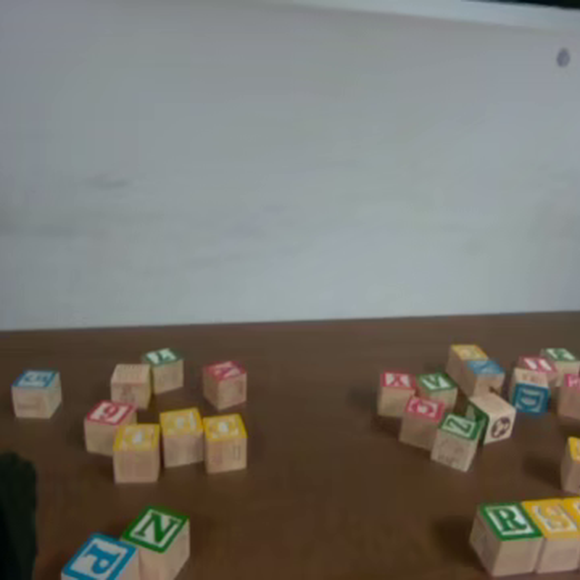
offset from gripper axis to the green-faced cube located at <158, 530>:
0.08 m to the left / 0.19 m down
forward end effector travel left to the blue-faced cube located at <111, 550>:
0.13 m
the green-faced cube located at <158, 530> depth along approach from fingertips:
0.14 m
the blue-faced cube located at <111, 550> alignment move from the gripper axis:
0.10 m to the left / 0.19 m down
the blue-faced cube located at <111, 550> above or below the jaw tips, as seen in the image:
below
